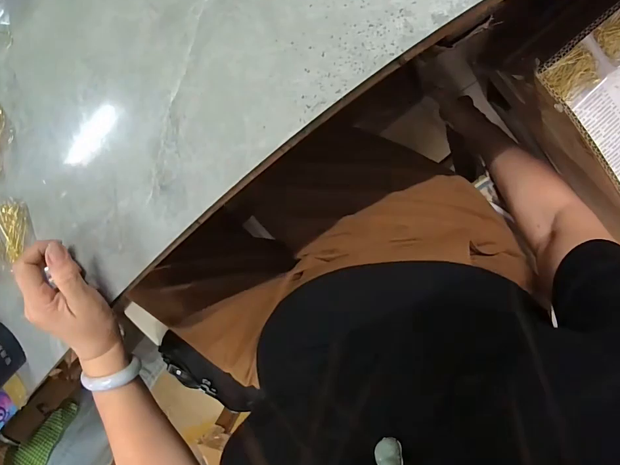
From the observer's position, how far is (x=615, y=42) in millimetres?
303

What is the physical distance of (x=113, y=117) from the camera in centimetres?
24.3

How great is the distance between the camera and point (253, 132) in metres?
0.224

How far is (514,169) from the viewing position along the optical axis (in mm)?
409

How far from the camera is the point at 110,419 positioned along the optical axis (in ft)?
1.004

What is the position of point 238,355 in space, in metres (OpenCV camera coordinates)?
(-0.092, 0.154, 0.489)

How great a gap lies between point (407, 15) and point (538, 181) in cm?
28.0

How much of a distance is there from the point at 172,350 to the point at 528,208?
603 mm

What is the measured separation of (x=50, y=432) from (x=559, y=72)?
3.697 ft

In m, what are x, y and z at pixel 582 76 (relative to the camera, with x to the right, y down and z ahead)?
(0.287, -0.173, 0.336)

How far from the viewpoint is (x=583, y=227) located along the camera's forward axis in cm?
29.4

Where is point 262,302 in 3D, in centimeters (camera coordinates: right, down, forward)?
(-5.6, 8.0, 46.4)

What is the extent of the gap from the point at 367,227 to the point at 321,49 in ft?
0.694

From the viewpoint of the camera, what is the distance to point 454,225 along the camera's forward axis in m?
0.371

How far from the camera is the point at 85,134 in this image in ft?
0.830

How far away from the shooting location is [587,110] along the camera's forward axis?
34.9cm
